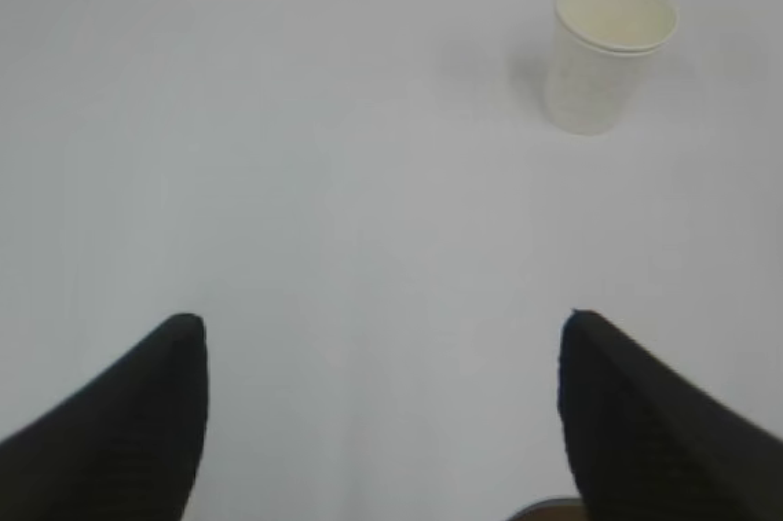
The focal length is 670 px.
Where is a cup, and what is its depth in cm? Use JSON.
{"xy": [614, 18], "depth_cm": 44.1}
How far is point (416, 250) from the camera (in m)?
0.405
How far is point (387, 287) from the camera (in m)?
0.389
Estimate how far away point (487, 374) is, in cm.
35.8
